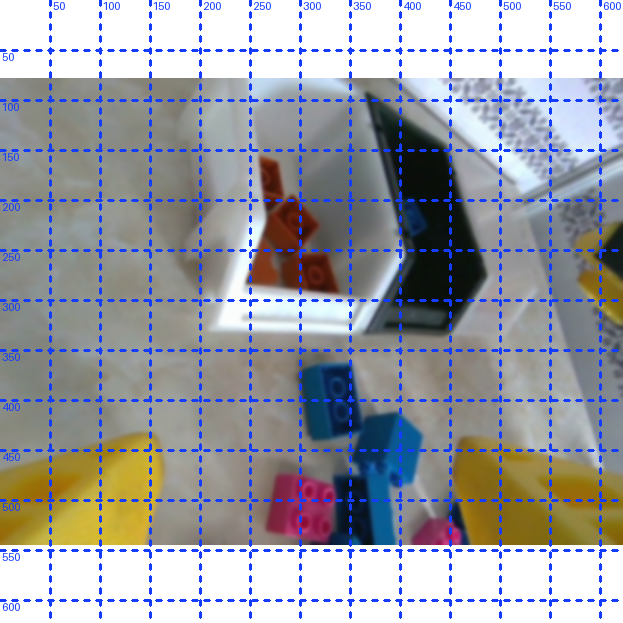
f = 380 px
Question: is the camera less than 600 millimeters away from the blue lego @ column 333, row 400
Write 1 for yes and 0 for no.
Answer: 1

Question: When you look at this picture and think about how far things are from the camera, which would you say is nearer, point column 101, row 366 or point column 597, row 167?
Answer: Point column 101, row 366

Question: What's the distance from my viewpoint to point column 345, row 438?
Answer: 276 millimeters

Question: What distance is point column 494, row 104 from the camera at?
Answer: 608 millimeters

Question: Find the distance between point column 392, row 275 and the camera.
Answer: 259 millimeters

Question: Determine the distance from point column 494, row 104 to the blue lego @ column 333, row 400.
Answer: 600 millimeters

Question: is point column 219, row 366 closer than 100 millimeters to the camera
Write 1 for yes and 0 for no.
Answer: 0

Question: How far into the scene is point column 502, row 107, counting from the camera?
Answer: 615 millimeters

